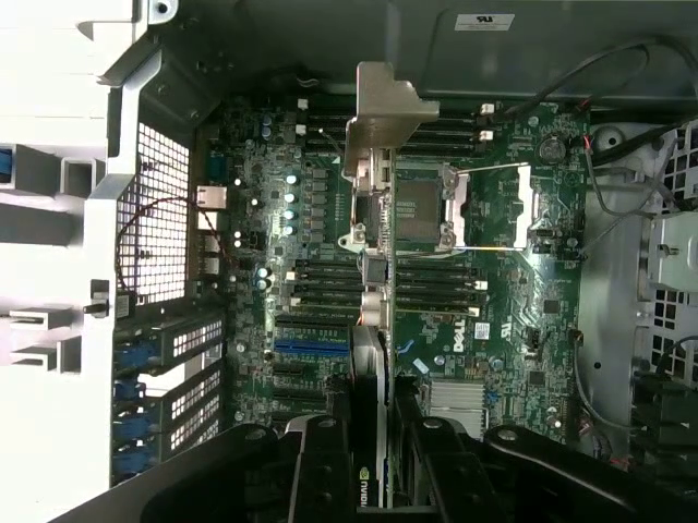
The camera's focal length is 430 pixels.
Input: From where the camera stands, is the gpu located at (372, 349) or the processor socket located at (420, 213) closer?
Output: The gpu
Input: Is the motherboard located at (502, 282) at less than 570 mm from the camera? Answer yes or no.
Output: Yes
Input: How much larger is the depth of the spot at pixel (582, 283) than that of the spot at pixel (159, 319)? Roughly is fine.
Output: 72 mm
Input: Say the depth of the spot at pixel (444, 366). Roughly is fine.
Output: 346 mm
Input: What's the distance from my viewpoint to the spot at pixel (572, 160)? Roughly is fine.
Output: 335 mm
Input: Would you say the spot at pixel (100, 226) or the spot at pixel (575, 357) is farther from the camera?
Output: The spot at pixel (575, 357)
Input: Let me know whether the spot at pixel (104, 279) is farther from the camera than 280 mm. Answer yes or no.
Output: No
